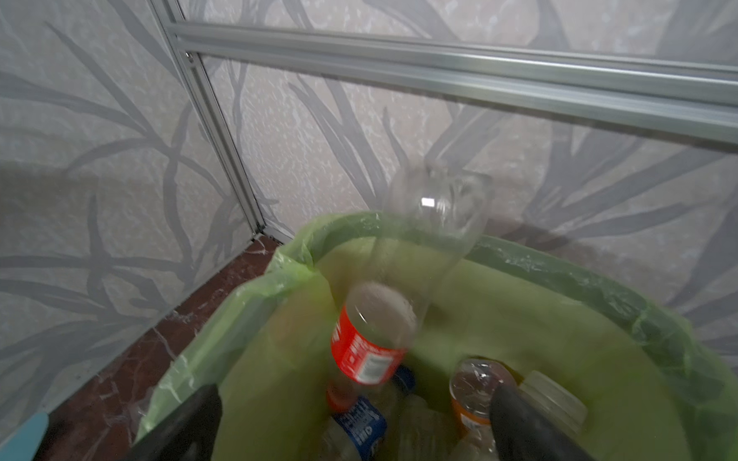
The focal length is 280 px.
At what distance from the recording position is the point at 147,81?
0.447 metres

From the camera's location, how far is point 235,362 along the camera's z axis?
0.548 ft

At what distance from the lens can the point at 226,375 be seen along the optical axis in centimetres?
16.3

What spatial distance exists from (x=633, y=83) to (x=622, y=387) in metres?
0.177

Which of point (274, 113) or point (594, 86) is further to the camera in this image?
point (274, 113)

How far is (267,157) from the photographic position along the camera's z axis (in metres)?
0.535

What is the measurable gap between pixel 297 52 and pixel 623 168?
34.0cm

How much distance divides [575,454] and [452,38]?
0.909 ft

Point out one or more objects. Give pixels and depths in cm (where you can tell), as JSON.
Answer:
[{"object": "light green bag", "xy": [610, 297], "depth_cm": 17.9}, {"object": "clear red-labelled bottle", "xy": [368, 345]}]

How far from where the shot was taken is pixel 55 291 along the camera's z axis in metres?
0.432

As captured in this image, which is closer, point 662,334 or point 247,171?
point 662,334

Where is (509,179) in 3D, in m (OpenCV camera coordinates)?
(0.141, -0.048, 0.296)

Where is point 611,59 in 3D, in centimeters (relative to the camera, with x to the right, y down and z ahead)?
(16.2, -10.7, 20.4)

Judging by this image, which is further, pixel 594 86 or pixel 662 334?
pixel 594 86

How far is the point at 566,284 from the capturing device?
7.53 inches

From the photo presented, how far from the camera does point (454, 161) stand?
32.0 cm

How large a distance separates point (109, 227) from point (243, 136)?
279 millimetres

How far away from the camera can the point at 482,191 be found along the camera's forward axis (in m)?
0.320
